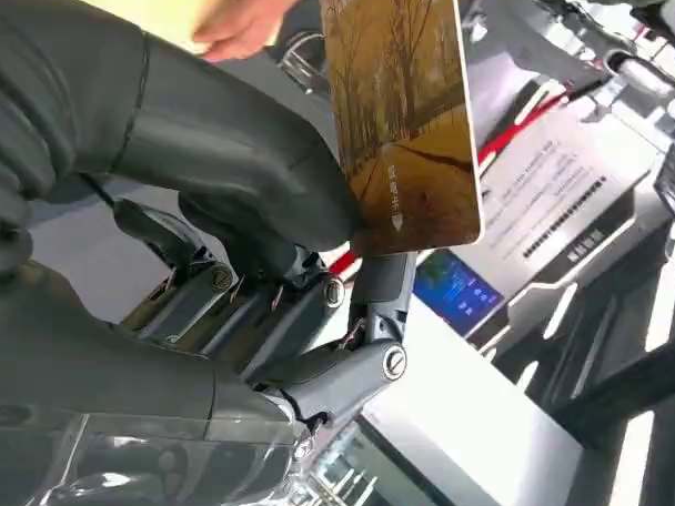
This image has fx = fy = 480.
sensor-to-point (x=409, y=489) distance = 11.4 feet
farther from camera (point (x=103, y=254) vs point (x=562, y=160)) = point (x=562, y=160)
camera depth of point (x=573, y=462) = 11.0 feet
